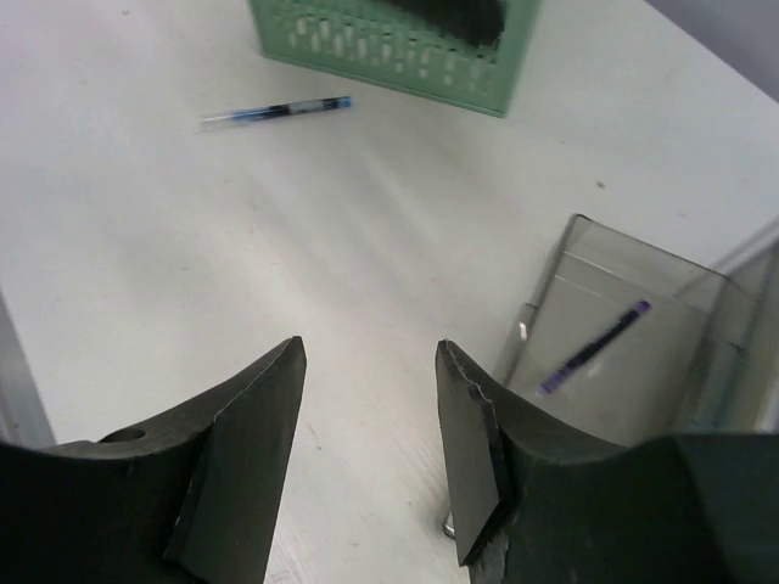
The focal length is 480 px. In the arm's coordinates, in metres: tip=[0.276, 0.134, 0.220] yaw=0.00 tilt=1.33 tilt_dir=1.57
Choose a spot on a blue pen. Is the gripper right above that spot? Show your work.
Blue pen: pixel (241, 116)
Where the gripper would land: (374, 446)
Offset right in the image: about -0.134 m
Offset up in the image: about 0.298 m
Image right, in the arm's axes = (cos(yaw), sin(yaw)) = (cos(0.00), sin(0.00)) = (1.000, 0.000)
Image up, in the arm's axes = (-sin(yaw), cos(yaw)) = (0.000, 1.000)
Move = offset right * image right + offset up * image up = -0.134 * (1.000, 0.000) + 0.298 * (0.000, 1.000) = (-0.134, 0.298) m
New position = tip + move = (0.276, 0.134) + (-0.134, 0.298) = (0.142, 0.432) m
Length of the move = sqrt((-0.134)^2 + 0.298^2) = 0.327 m
Lined up (within 0.02 m)? 0.327 >= 0.02, so no
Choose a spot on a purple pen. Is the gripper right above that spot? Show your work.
Purple pen: pixel (642, 307)
Where the gripper would land: (374, 446)
Offset right in the image: about 0.210 m
Offset up in the image: about 0.108 m
Image right, in the arm's axes = (cos(yaw), sin(yaw)) = (cos(0.00), sin(0.00)) = (1.000, 0.000)
Image up, in the arm's axes = (-sin(yaw), cos(yaw)) = (0.000, 1.000)
Move = offset right * image right + offset up * image up = 0.210 * (1.000, 0.000) + 0.108 * (0.000, 1.000) = (0.210, 0.108) m
New position = tip + move = (0.276, 0.134) + (0.210, 0.108) = (0.486, 0.242) m
Length of the move = sqrt(0.210^2 + 0.108^2) = 0.236 m
Lined up (within 0.02 m)? 0.236 >= 0.02, so no
